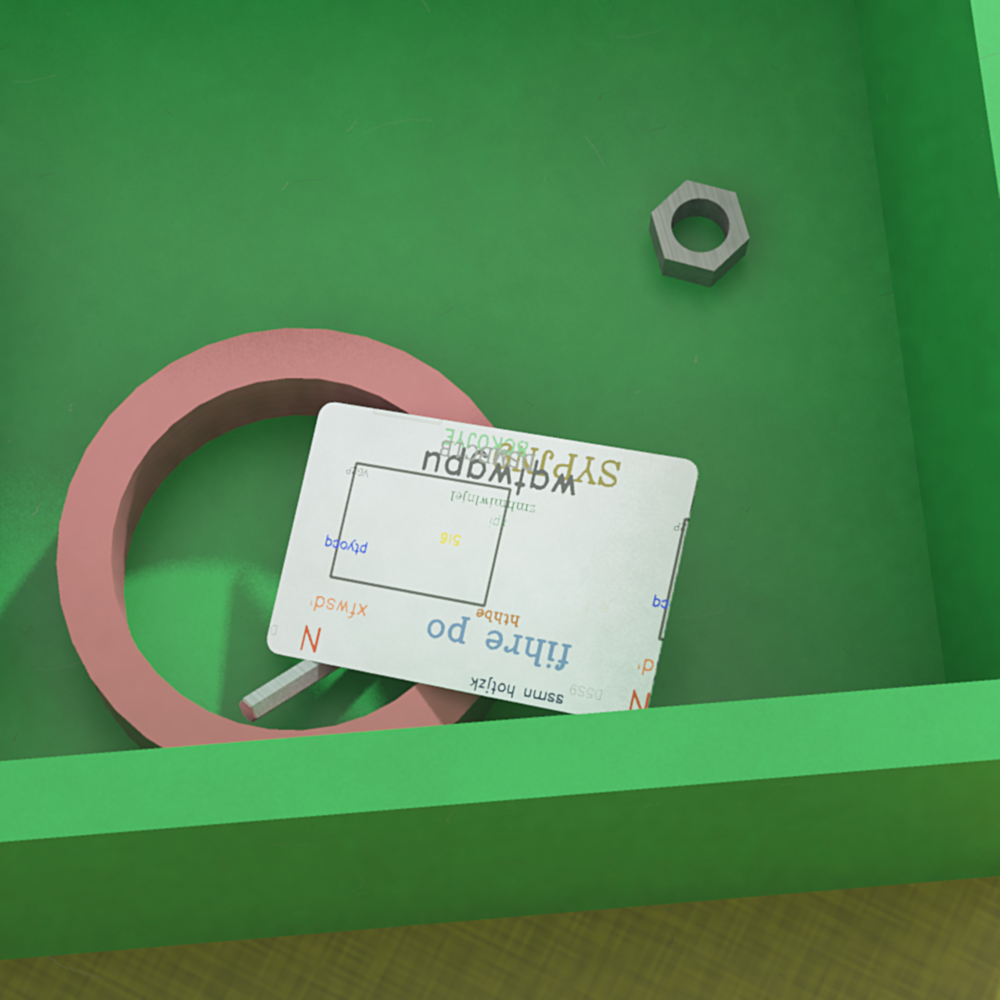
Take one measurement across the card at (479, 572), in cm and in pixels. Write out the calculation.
True size ~ 5.4 cm
Opposite edges: (456, 689), (508, 431)
Size in the image = sqrt((508 - 456)**2 + (689 - 431)**2) = 263 px
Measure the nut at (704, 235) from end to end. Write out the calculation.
True size ~ 2.2 cm
Opposite edges: (650, 221), (747, 246)
Size in the image = sqrt((747 - 650)**2 + (246 - 221)**2) = 100 px
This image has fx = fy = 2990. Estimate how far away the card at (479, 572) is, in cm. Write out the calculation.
Distance = focal length * true size / size in the image = 2990 * 5.4 / 263 = 61.4 cm
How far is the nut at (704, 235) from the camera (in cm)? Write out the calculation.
Distance = focal length * true size / size in the image = 2990 * 2.2 / 100 = 65.8 cm
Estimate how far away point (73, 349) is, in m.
0.656
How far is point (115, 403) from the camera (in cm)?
65.3
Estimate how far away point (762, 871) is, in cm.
59.6
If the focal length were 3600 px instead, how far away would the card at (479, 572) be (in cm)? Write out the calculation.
Distance = focal length * true size / size in the image = 3600 * 5.4 / 263 = 73.9 cm
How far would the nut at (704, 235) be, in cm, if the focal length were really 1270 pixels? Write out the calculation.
Distance = focal length * true size / size in the image = 1270 * 2.2 / 100 = 27.9 cm
